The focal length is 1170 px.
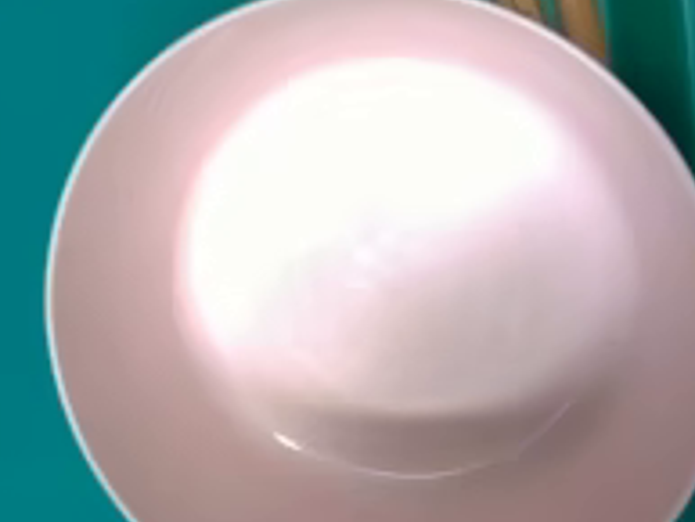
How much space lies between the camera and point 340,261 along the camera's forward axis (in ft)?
0.85

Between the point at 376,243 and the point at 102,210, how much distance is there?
6.0cm

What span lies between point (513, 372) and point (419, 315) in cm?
2.1

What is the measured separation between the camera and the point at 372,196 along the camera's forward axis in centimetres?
25.5

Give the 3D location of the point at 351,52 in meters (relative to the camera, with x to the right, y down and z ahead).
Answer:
(0.000, -0.043, 0.244)

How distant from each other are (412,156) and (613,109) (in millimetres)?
42

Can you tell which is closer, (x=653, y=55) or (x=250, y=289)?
(x=653, y=55)

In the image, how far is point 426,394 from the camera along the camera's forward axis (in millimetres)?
256

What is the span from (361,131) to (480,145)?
0.02m

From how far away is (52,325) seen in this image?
24.8 centimetres

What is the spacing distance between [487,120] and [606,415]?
0.06 meters

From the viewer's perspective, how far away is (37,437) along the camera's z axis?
0.29 metres

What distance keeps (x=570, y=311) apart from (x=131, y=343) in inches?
3.62

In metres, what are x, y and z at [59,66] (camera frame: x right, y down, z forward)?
(-0.068, -0.046, 0.272)

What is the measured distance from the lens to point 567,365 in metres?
0.25

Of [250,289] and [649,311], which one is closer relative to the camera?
[649,311]

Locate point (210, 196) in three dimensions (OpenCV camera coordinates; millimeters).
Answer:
(-31, -14, 263)

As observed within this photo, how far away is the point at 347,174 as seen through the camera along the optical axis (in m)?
0.26

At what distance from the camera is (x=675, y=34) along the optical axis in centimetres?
23.5

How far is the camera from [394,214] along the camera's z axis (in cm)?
25.5
